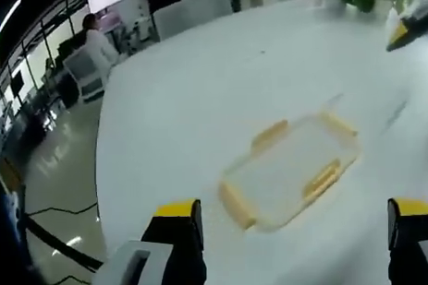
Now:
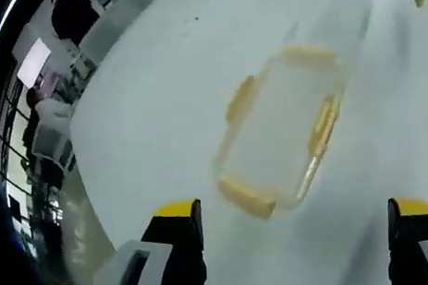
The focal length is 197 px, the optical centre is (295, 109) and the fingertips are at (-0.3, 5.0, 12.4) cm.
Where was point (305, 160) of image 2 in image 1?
[296, 199]
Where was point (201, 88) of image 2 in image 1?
[243, 110]
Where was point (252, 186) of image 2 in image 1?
[245, 201]
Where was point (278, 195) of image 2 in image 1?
[262, 216]
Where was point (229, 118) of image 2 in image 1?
[254, 144]
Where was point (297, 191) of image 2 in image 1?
[279, 220]
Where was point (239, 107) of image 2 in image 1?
[265, 141]
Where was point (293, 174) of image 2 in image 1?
[281, 207]
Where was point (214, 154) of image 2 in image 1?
[228, 164]
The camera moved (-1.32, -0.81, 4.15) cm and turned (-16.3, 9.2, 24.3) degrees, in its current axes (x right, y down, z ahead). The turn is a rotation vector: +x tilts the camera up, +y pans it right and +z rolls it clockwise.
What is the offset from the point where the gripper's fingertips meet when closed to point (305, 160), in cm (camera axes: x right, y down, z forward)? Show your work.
In image 1: (296, 199)
Lens distortion: too large to triangulate
Depth by eye: about 19.2 cm
Right of the camera = (x - centre x) * depth / focal length = (305 - 295) * 19.2 / 197 = 1.0 cm
Down from the camera = (y - centre y) * depth / focal length = (160 - 109) * 19.2 / 197 = 5.0 cm
Offset = (right, down, depth) - fingertips = (1.0, 5.0, 19.2) - (-0.3, 5.0, 12.4) = (1.3, 0.0, 6.8) cm
Between the fingers? no
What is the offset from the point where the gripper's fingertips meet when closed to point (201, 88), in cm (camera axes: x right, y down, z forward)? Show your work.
In image 1: (243, 110)
Lens distortion: small
Without the rotation = (243, 110) rotated by (16.3, -9.2, -24.3) degrees = (200, 83)
Shift in y = 83 - 88 = -5 px, too small to triangulate
Depth by eye: about 26.9 cm
Right of the camera: about -13.9 cm
Down from the camera: about -3.3 cm
Offset = (right, down, depth) - fingertips = (-13.9, -3.3, 26.9) - (-0.3, 5.0, 12.4) = (-13.6, -8.3, 14.5) cm
Between the fingers? no
